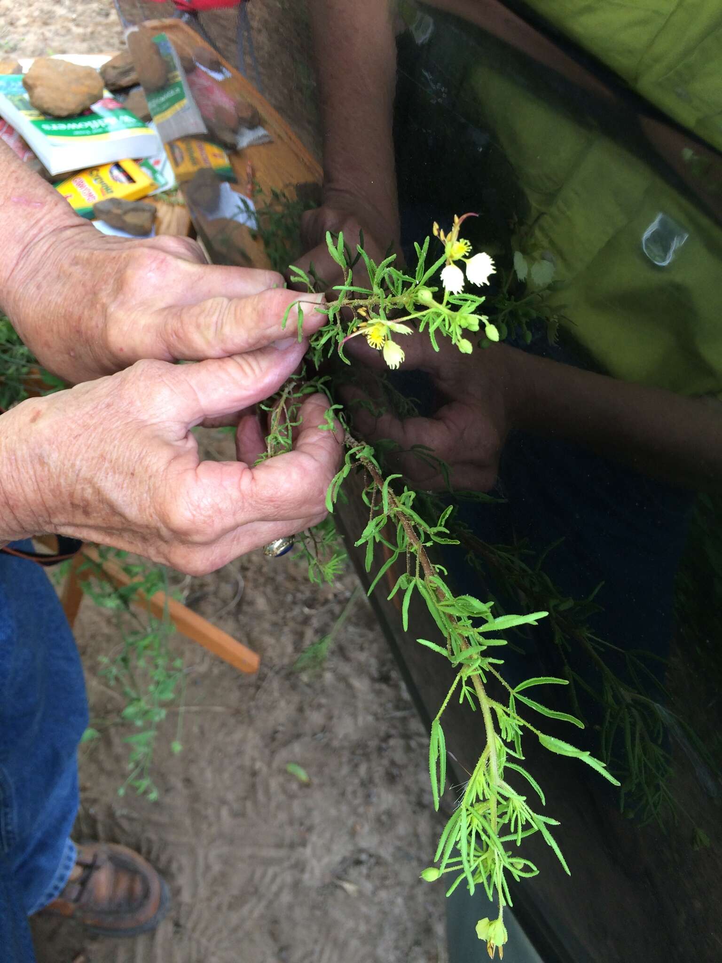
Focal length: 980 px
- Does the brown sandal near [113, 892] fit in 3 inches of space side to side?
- nope
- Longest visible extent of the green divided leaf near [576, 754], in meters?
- 0.040 meters
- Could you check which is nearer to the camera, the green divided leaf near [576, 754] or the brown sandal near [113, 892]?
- the green divided leaf
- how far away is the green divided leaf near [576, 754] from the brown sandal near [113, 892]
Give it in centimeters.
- 77.8 centimeters
